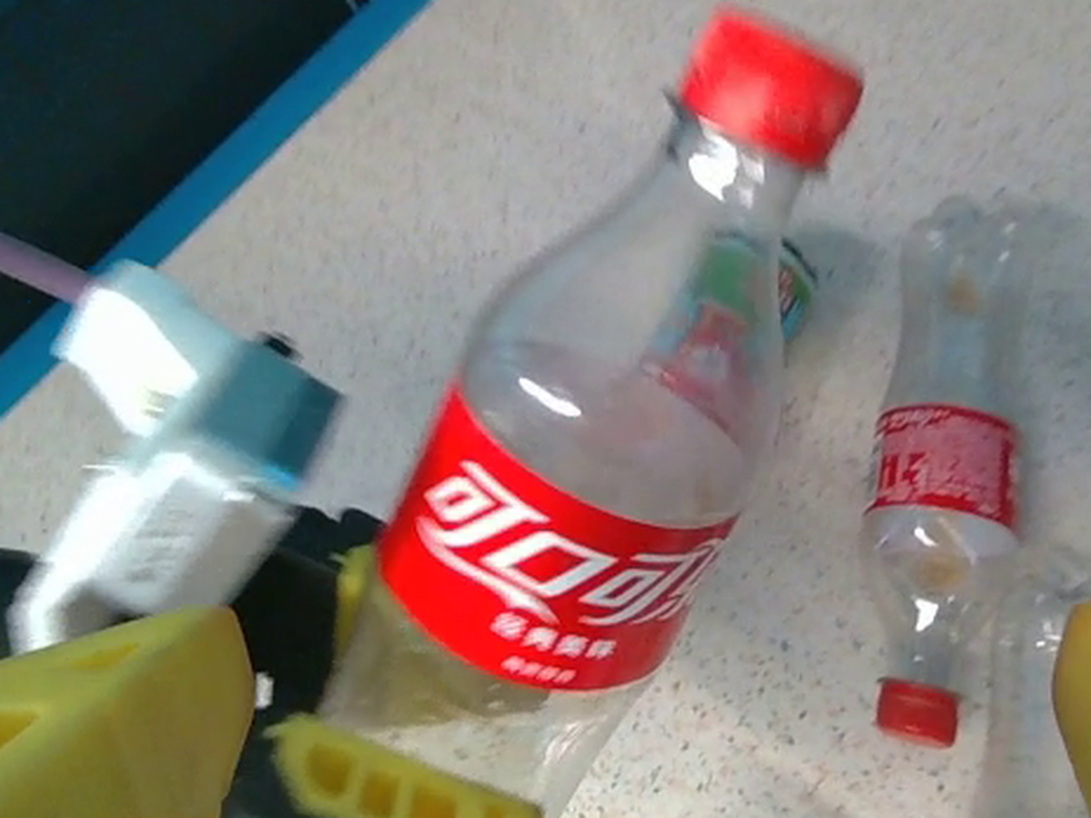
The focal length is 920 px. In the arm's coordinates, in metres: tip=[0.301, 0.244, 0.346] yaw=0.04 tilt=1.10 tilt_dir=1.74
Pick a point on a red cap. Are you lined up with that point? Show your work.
Red cap: pixel (760, 85)
Going straight down, the gripper lands: below the picture
Gap right in the picture: about 0.017 m
Gap up in the picture: about 0.095 m
Picture right, in the arm's axes = (cos(yaw), sin(yaw)) = (cos(0.04), sin(0.04)) = (0.999, 0.040)
Picture up, in the arm's axes = (-sin(yaw), cos(yaw)) = (-0.040, 0.999)
Move = gap right * picture right + gap up * picture up = 0.017 * (0.999, 0.040) + 0.095 * (-0.040, 0.999) = (0.013, 0.096) m
Goal = tip + move = (0.301, 0.244) + (0.013, 0.096) = (0.314, 0.340) m
Length of the move = sqrt(0.013^2 + 0.096^2) = 0.097 m
Lined up (within 0.02 m)? 0.097 >= 0.02, so no
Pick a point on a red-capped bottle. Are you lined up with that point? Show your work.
Red-capped bottle: pixel (598, 443)
Going straight down, the gripper lands: below the picture
Gap right in the picture: about -0.021 m
Gap up in the picture: about 0.050 m
Picture right, in the arm's axes = (cos(yaw), sin(yaw)) = (cos(0.04), sin(0.04)) = (0.999, 0.040)
Picture up, in the arm's axes = (-sin(yaw), cos(yaw)) = (-0.040, 0.999)
Move = gap right * picture right + gap up * picture up = -0.021 * (0.999, 0.040) + 0.050 * (-0.040, 0.999) = (-0.023, 0.049) m
Goal = tip + move = (0.301, 0.244) + (-0.023, 0.049) = (0.278, 0.293) m
Length of the move = sqrt((-0.023)^2 + 0.049^2) = 0.054 m
Lined up (within 0.02 m)? 0.054 >= 0.02, so no
